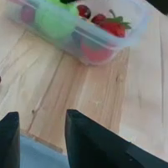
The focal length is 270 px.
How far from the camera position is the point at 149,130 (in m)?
0.29

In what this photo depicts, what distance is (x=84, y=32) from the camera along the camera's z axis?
0.29 m

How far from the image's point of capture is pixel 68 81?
0.29 meters

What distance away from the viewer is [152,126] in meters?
0.29

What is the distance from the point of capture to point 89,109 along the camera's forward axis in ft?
0.89

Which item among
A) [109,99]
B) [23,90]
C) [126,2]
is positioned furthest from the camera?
[126,2]

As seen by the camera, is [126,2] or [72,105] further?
[126,2]

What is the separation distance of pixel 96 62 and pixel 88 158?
9.47 inches

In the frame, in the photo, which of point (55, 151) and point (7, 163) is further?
point (55, 151)

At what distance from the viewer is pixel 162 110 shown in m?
0.32

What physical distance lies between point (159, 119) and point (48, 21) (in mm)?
154

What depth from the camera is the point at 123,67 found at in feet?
1.14

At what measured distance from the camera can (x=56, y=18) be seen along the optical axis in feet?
0.95

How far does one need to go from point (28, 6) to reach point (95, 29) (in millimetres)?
80

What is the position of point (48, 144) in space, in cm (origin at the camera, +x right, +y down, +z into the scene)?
(-2.9, 5.0, 22.4)

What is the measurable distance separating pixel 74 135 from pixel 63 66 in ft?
0.69

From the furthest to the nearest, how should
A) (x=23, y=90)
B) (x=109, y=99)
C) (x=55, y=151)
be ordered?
1. (x=109, y=99)
2. (x=23, y=90)
3. (x=55, y=151)

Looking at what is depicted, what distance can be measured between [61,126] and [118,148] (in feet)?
0.56

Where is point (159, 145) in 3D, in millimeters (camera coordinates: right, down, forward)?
(67, 57, 277)

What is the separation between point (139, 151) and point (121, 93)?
234 millimetres

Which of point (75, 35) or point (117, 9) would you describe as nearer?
point (75, 35)

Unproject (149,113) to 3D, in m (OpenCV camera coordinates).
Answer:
(0.065, 0.030, 0.305)

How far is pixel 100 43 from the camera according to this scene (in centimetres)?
29.2
